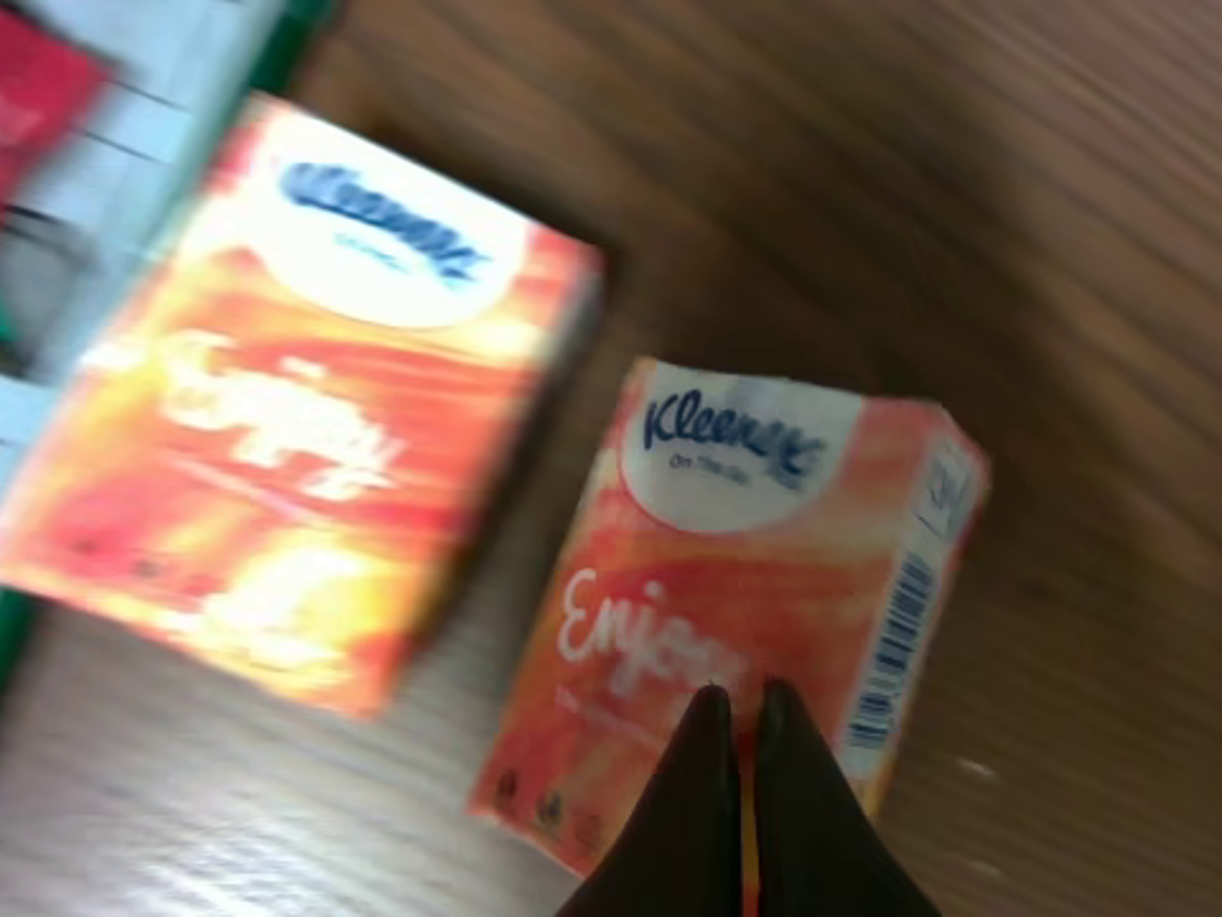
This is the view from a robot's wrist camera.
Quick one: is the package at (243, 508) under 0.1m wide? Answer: Yes.
